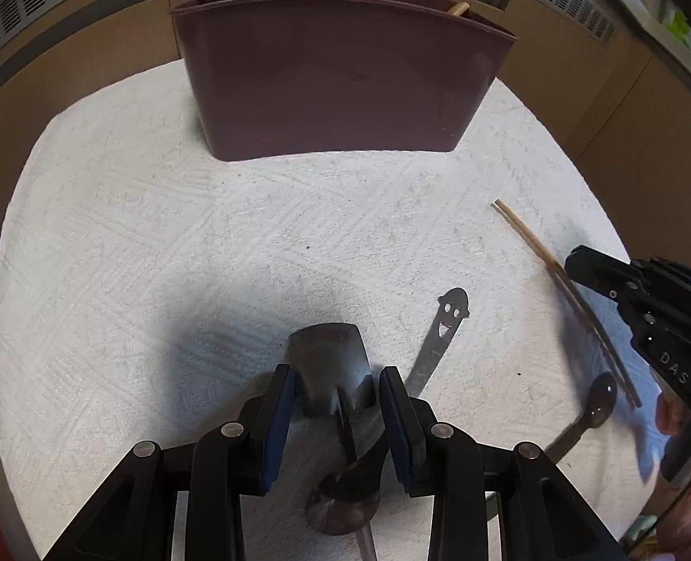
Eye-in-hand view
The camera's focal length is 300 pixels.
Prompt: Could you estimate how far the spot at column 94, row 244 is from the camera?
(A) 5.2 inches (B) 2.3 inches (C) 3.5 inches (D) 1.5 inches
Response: A

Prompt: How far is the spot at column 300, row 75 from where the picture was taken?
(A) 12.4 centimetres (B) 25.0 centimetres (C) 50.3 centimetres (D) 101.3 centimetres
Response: A

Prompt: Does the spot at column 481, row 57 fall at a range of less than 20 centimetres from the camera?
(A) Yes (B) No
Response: A

